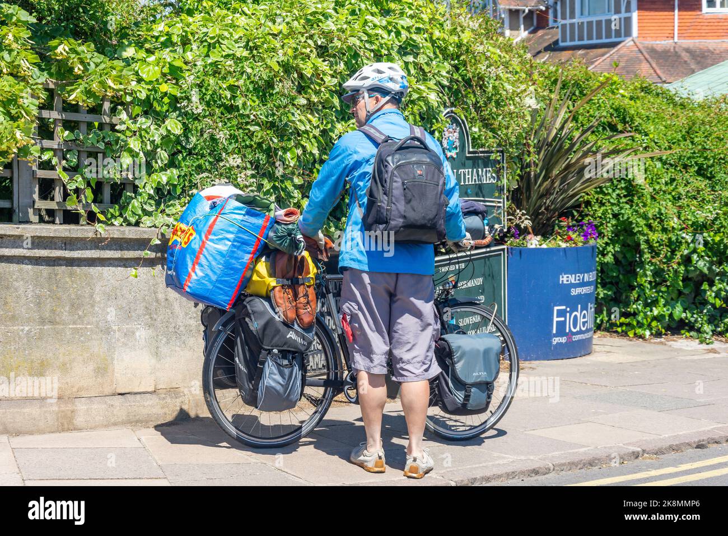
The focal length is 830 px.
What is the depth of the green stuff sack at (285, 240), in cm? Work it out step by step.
Endpoints: (266, 239), (303, 239)
Physical size ~ 22.4 cm
Size in pixels = 303 - 266 = 37 px
Depth = focal length * physical size / size in pixels = 830 * 22.4 / 37 = 502.5 cm
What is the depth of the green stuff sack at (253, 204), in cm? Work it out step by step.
Endpoints: (235, 195), (274, 211)
Physical size ~ 26.0 cm
Size in pixels = sqrt((274 - 235)**2 + (211 - 195)**2) = 42 px
Depth = focal length * physical size / size in pixels = 830 * 26.0 / 42 = 513.8 cm
